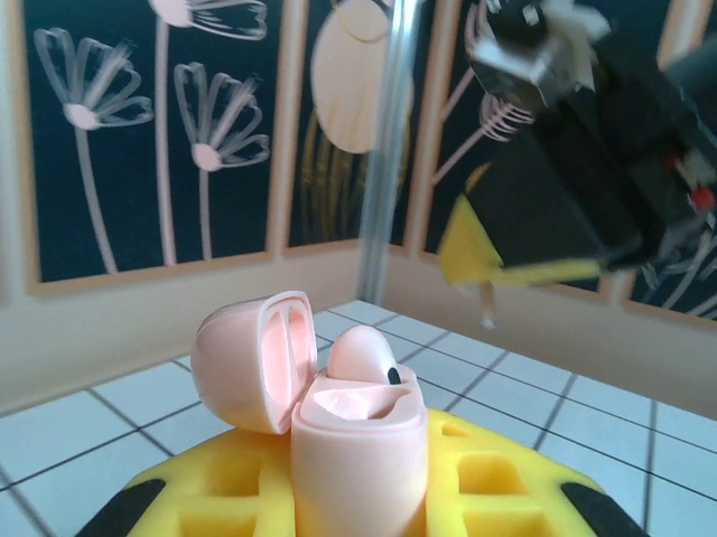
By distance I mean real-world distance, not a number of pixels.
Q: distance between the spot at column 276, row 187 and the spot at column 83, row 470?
About 43.7 cm.
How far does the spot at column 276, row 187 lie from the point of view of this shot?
That's 66.8 cm.
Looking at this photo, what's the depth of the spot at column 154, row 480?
About 6.4 cm.
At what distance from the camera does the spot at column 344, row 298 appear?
Depth: 88.4 cm.
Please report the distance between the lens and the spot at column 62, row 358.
Depth: 47.0 cm.
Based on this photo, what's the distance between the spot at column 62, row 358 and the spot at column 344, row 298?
50.8 cm
